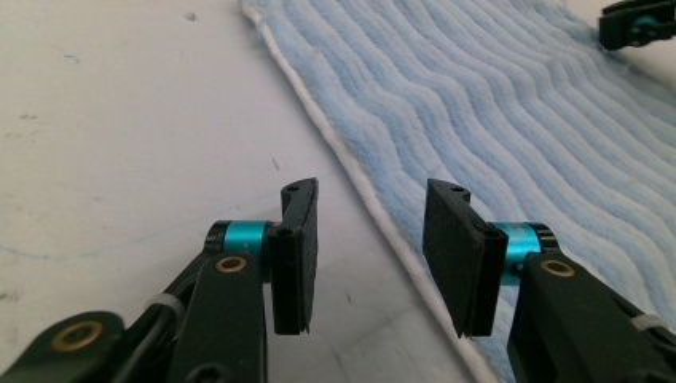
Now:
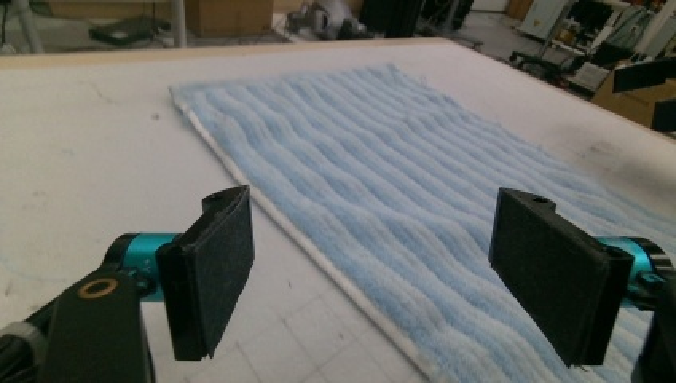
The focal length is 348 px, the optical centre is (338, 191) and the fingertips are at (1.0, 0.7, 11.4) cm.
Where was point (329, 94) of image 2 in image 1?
[442, 17]
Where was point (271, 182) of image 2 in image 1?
[375, 152]
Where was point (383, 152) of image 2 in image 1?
[513, 114]
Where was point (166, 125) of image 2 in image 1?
[209, 31]
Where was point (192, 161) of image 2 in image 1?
[255, 97]
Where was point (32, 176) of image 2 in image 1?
[24, 89]
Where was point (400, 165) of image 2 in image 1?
[535, 138]
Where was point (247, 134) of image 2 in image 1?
[341, 76]
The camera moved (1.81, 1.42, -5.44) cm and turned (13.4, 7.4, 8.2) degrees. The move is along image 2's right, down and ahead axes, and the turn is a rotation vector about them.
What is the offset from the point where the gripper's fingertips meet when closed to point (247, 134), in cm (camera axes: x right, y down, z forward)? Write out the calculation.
In image 1: (341, 76)
Lens distortion: too large to triangulate
Depth by eye ≈ 24.1 cm
Right of the camera = (x - centre x) * depth / focal length = (247 - 338) * 24.1 / 348 = -6.3 cm
Down from the camera = (y - centre y) * depth / focal length = (134 - 191) * 24.1 / 348 = -3.9 cm
Offset = (right, down, depth) - fingertips = (-6.3, -3.9, 24.1) - (1.0, 0.7, 11.4) = (-7.3, -4.6, 12.7) cm
If I closed now, would that point be between the fingertips? no
